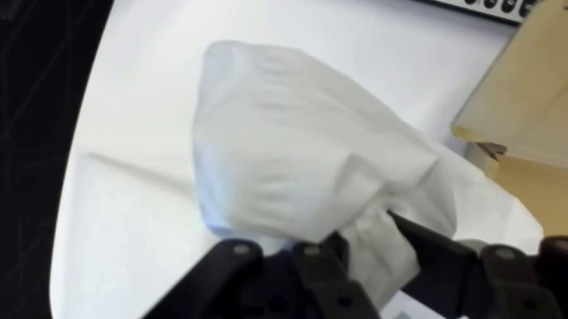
I want to know how far point (208, 204) is from the camera. (Unit: cm) Answer in a sentence.
In this image, the depth of point (208, 204) is roughly 14.4 centimetres.

what depth is point (357, 9) at
(Unit: cm) Answer in a sentence.
The depth of point (357, 9) is 29.5 centimetres.

Which has the larger distance to the camera, point (44, 51) or point (294, 299)? Answer in a sentence.
Of the pair point (44, 51) and point (294, 299), the one farther out is point (44, 51).

What's the distance from my viewpoint to point (75, 156), in cm? Answer in a sentence.
Looking through the camera, point (75, 156) is about 34.3 centimetres away.

Find the depth of point (101, 242). (Unit: cm) Answer in a sentence.
The estimated depth of point (101, 242) from the camera is 35.3 centimetres.

is point (367, 125) closer than 19 centimetres to the camera
(Y/N)
Y

